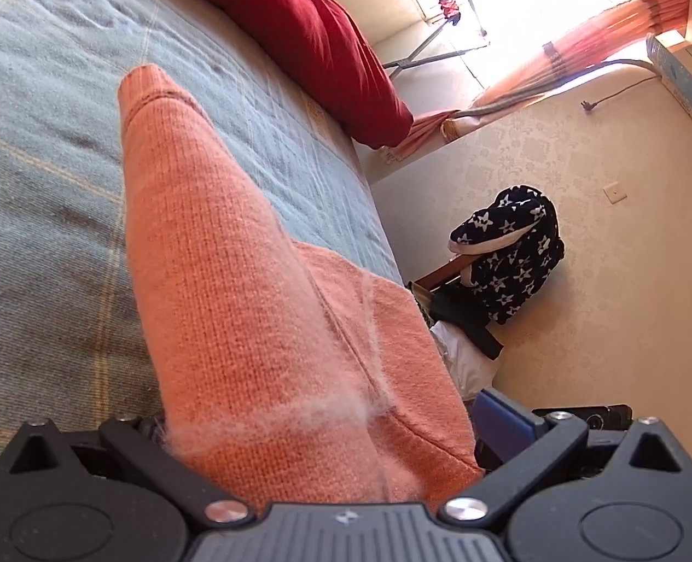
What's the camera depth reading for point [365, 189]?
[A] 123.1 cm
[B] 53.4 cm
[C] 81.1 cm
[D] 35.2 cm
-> C
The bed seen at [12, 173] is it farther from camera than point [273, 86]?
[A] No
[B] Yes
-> A
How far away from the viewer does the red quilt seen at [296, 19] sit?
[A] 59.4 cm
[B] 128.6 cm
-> A
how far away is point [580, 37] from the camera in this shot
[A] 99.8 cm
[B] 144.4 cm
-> B
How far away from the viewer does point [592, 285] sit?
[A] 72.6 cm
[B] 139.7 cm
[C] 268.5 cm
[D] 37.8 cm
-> B
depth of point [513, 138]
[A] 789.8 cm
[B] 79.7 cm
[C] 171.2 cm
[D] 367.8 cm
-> C
